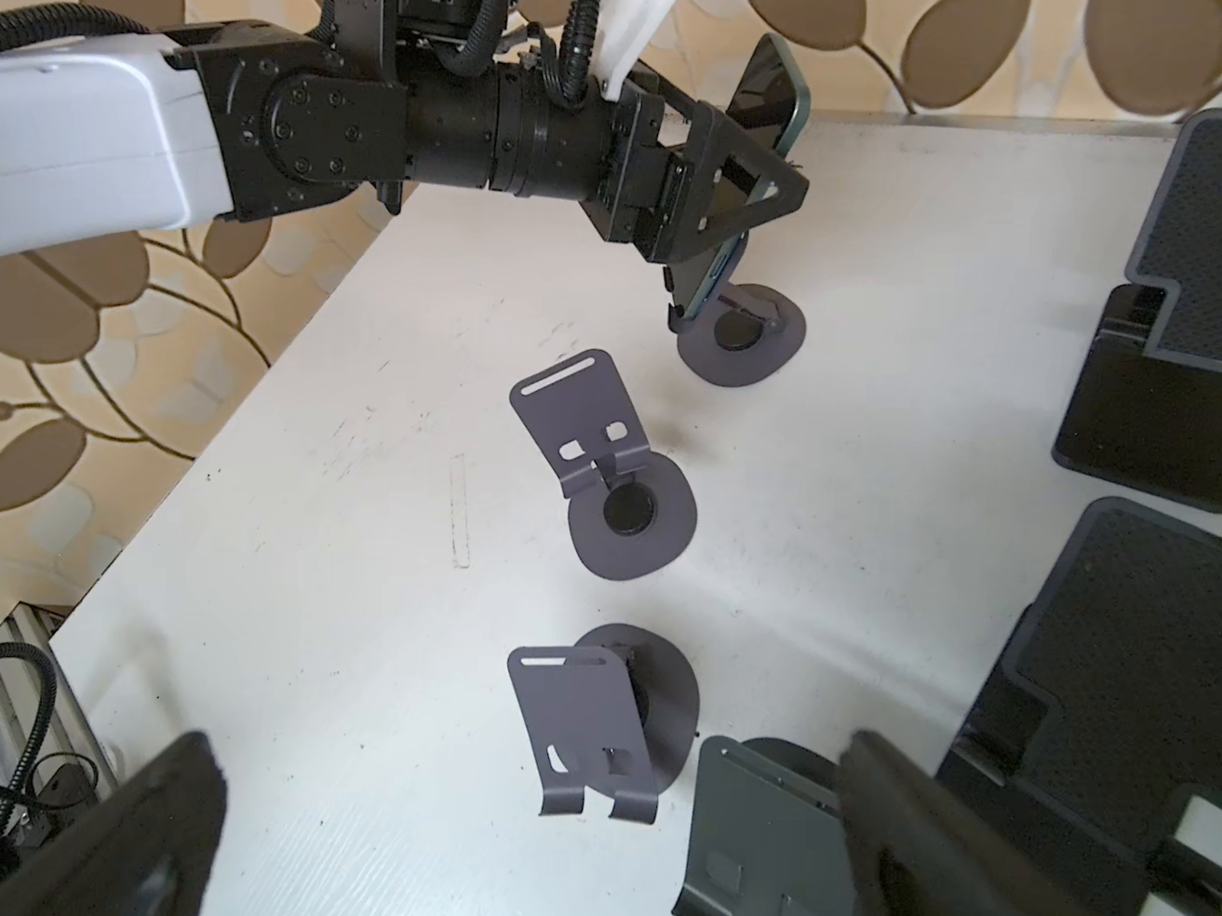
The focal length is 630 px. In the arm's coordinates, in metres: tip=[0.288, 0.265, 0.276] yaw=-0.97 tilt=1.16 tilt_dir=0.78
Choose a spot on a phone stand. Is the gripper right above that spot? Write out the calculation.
Phone stand: pixel (742, 340)
Where the gripper would land: (722, 862)
Offset right in the picture ~ 0.061 m
Offset up in the picture ~ 0.285 m
Picture right, in the arm's axes = (cos(yaw), sin(yaw)) = (cos(-0.97), sin(-0.97)) = (0.565, -0.825)
Picture up, in the arm's axes = (-sin(yaw), cos(yaw)) = (0.825, 0.565)
Move = offset right * picture right + offset up * picture up = 0.061 * (0.565, -0.825) + 0.285 * (0.825, 0.565) = (0.270, 0.111) m
Target = tip + move = (0.288, 0.265) + (0.270, 0.111) = (0.558, 0.376) m
Length of the move = sqrt(0.270**2 + 0.111**2) = 0.292 m
Lined up (within 0.02 m)? 0.292 >= 0.02, so no
